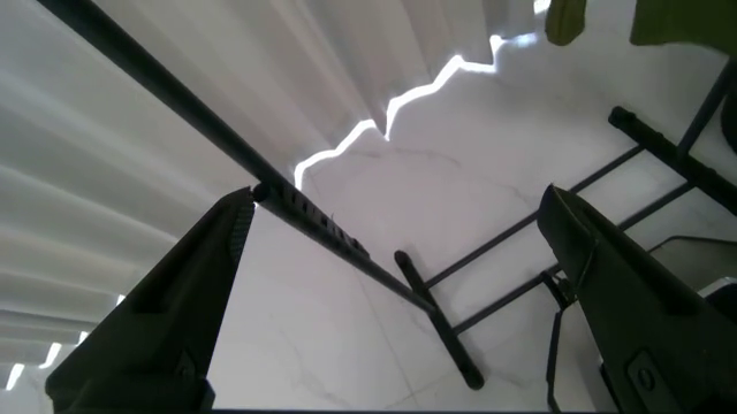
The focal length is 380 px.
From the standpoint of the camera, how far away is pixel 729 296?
0.587 meters

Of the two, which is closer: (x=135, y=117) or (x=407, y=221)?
(x=135, y=117)

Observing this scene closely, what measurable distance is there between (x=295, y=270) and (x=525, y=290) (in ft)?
2.268

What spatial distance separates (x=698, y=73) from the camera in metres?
0.988

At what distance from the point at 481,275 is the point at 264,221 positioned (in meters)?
0.772

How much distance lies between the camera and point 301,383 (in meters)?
1.059

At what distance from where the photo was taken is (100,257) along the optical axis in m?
1.208

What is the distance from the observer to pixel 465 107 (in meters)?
1.225

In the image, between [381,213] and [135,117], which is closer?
[135,117]

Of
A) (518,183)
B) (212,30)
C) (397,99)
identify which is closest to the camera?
(212,30)

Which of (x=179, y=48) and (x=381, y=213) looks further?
(x=381, y=213)

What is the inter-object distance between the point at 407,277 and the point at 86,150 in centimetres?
91.1

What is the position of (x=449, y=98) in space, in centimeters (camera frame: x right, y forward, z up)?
(28.2, 126.0, 37.1)

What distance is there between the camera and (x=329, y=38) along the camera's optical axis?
3.314 feet

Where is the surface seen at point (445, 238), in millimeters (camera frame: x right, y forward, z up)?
(226, 1075, -88)

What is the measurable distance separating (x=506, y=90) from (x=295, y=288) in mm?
927

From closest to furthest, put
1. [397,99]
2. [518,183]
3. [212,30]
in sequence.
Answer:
[212,30] < [518,183] < [397,99]

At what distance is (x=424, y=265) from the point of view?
106.8 centimetres

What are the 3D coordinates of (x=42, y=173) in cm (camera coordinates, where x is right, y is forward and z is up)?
(-80.6, 91.9, 8.7)

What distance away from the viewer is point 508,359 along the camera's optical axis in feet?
2.908

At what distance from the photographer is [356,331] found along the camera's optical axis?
105.8 cm

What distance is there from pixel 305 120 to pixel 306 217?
0.832 metres

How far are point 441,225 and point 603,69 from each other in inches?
26.48
